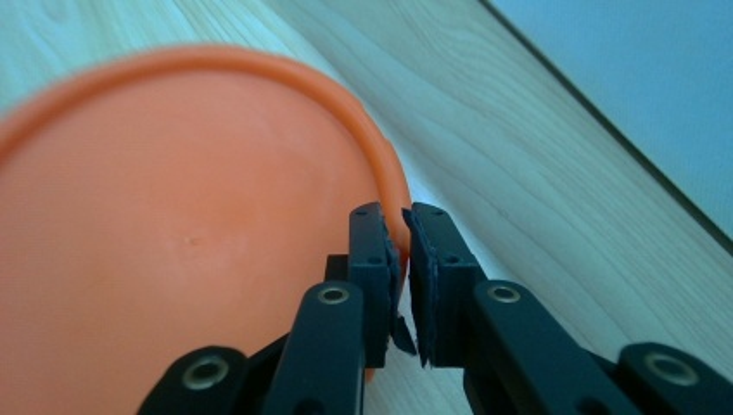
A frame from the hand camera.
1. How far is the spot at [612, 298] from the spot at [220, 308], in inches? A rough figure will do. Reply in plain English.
Taking depth into account, the spot at [612, 298] and the spot at [220, 308] are 5 inches apart.
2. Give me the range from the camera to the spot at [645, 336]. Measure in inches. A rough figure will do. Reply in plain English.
The camera is separated from the spot at [645, 336] by 5 inches.
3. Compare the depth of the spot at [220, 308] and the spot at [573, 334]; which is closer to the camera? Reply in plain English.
Of the two, the spot at [220, 308] and the spot at [573, 334], the one nearest the camera is the spot at [220, 308].
